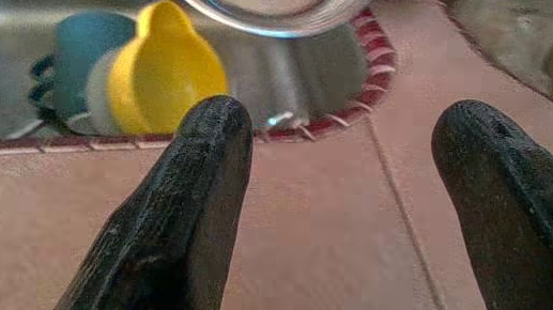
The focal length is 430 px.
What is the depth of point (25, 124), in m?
0.389
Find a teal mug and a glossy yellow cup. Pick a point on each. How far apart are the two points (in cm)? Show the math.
Teal mug: pixel (86, 35), depth ≈ 37.7 cm
Glossy yellow cup: pixel (168, 70), depth ≈ 36.4 cm
Gap in the image plane ≈ 8.3 cm
Depth gap = 37.7 - 36.4 = 1.3 cm
Distance = √(gap in the image plane² + depth gap²) = √(8.3² + 1.3²) = 8.4 cm
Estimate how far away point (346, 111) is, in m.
0.243
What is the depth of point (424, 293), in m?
0.169
